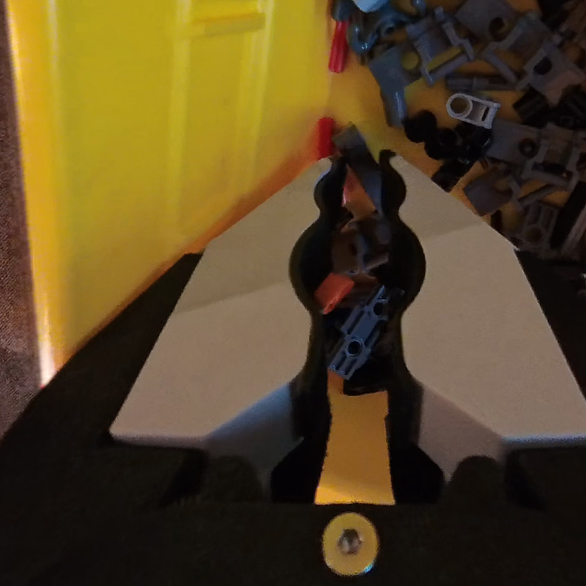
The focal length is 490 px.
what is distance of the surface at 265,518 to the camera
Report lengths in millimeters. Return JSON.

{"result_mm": 59}

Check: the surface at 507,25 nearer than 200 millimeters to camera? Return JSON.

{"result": true}

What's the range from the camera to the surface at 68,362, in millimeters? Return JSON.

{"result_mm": 84}

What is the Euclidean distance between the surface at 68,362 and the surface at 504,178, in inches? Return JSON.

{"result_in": 4.8}

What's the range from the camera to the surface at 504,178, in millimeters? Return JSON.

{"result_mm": 140}

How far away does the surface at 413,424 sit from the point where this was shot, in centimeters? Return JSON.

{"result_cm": 7.6}

